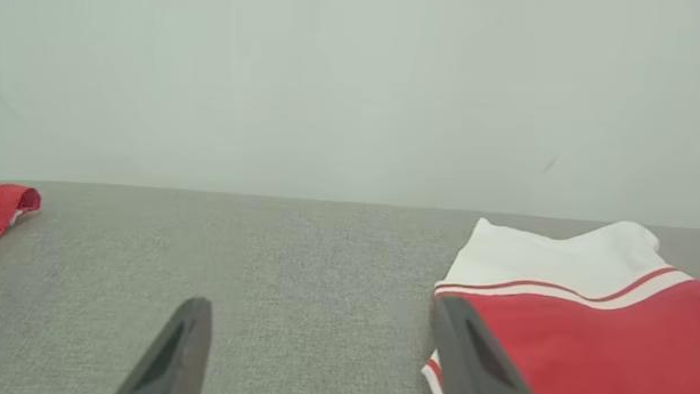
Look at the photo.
(1) Between the surface at x=382, y=244 and the surface at x=388, y=25, how much farther out is the latter? Report lengths in inches. Number only.
Solution: 7.8
(2) Please determine how far apart the surface at x=388, y=25 and the surface at x=662, y=187 are. Report lengths in inches. Number only.
Solution: 14.0
(3) How much distance separates the camera from the surface at x=218, y=145? Report lengths in inches. Number only.
Solution: 23.8
(4) Check whether the distance from the camera to the surface at x=662, y=187 is below 61 inches.
Solution: yes
(5) I need to know which is nearer the camera, the surface at x=108, y=73 or the surface at x=228, y=336.
Solution: surface at x=228, y=336
